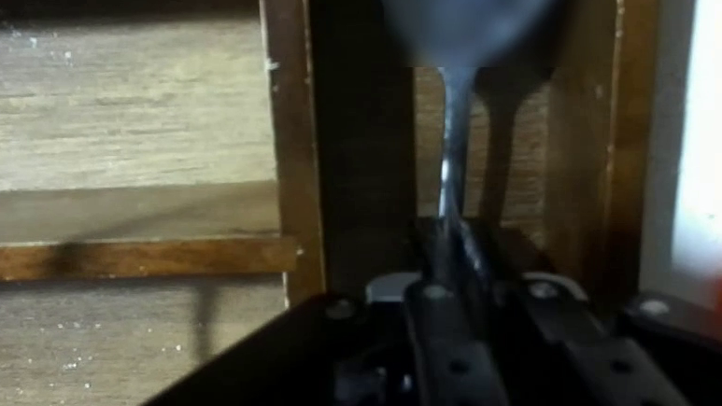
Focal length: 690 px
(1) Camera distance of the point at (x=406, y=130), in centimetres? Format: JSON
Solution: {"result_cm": 18.7}
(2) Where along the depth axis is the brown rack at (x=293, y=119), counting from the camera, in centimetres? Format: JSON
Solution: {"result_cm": 14.0}
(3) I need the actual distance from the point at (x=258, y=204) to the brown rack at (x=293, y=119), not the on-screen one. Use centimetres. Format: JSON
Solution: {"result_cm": 3.4}
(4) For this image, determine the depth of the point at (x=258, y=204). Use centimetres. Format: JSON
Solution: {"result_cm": 16.7}
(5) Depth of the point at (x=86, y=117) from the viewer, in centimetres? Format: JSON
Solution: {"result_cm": 18.0}
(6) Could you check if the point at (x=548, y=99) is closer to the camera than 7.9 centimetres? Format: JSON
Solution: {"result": false}
